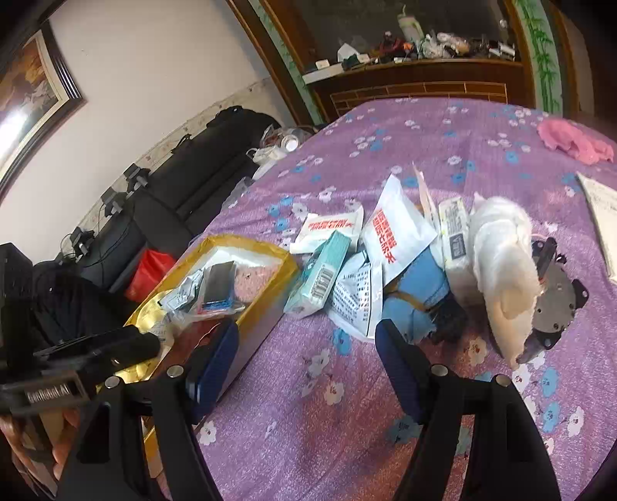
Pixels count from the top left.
Hey, which is nearer the camera, the black-and-blue sponge pack at <218, 286> or the white towel at <501, 261>?
Answer:
The white towel, I think.
How far do you reckon the white towel at <501, 261> is from the teal pack at <322, 277>? Use centimeters.
Answer:
The distance is about 13 centimetres.
Would you say the yellow-rimmed box at <287, 269> sits under 44 centimetres away from the camera? (yes/no)
Answer:
Yes
Depth check: is pixel <346, 453> in front of the cluttered wooden cabinet at <417, 80> from the camera's point of view? (yes/no)
Answer:
Yes
What's the distance to the blue cloth at <417, 293> from the camera position? Use centimeters.
Answer:
It's 15 centimetres away.
Report the depth value at the teal pack at <322, 277>. Use centimeters.
Answer:
The depth is 18 centimetres.
Depth estimate for the black sofa at <193, 173>, please. Use centimeters.
Answer:
The black sofa at <193, 173> sits about 106 centimetres away.
